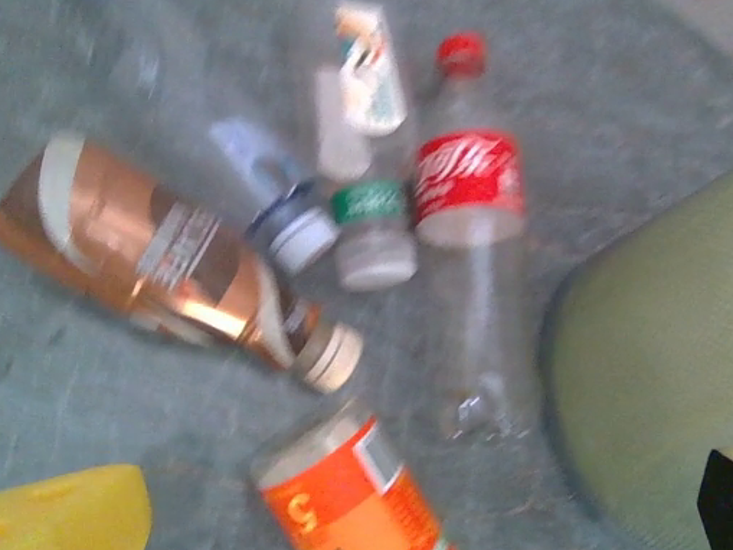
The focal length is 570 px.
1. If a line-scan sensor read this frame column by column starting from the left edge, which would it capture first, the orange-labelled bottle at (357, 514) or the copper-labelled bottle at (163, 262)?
the copper-labelled bottle
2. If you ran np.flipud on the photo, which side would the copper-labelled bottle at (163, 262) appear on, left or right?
left
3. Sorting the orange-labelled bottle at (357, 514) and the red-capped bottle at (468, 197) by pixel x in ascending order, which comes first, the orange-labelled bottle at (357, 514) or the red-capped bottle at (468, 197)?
the orange-labelled bottle
